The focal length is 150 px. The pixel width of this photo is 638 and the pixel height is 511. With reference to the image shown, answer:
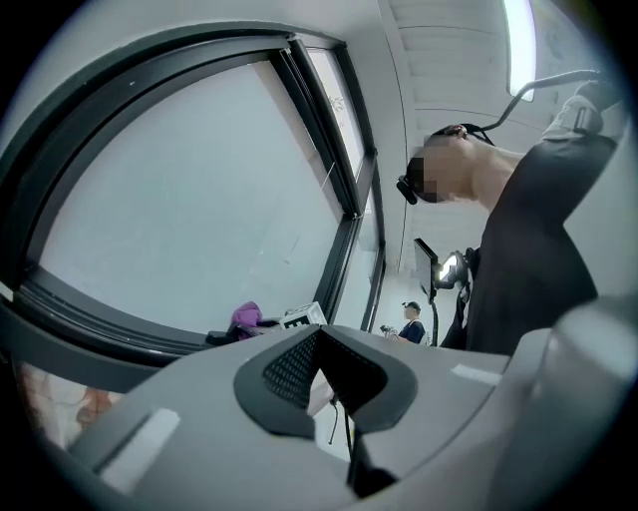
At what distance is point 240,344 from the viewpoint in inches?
2.87

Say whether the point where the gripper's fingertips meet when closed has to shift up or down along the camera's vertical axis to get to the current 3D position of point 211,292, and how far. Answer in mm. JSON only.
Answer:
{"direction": "down", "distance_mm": 34}

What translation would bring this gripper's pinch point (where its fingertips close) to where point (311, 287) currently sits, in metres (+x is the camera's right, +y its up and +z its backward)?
(-0.050, -0.103, -0.598)

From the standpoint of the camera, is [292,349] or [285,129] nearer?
[292,349]

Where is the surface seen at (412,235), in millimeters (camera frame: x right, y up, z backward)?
(1592, 350, -2362)

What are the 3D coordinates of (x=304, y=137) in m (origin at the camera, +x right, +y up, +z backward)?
(-0.060, 0.450, -0.486)

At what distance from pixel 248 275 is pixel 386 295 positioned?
3499 millimetres

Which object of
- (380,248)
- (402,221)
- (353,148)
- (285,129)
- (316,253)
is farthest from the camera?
(380,248)

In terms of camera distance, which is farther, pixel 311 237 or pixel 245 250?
pixel 311 237

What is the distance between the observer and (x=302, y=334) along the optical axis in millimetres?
90

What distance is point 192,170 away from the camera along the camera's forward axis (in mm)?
221

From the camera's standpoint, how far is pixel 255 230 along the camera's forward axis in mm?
391

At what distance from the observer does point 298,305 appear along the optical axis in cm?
62.7

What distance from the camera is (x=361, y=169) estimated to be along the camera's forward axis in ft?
3.70

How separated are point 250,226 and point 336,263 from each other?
20.06 inches

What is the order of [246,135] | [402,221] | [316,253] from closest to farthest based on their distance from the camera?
[246,135] < [316,253] < [402,221]

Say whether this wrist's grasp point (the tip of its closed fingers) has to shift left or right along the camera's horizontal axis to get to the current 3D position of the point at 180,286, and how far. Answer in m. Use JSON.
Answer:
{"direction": "left", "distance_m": 0.288}

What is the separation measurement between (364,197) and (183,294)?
3.445ft

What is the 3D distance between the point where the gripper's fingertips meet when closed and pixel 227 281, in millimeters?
326

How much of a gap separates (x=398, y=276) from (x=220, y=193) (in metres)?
3.82

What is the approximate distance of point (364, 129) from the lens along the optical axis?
42.81 inches

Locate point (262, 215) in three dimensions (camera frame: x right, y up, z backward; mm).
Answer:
(-163, 114, -403)

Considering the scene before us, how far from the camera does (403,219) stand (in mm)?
2002

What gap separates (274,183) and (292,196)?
0.296 feet

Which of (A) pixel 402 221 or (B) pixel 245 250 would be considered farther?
(A) pixel 402 221

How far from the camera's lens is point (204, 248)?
0.905ft

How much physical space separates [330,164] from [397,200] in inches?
59.89
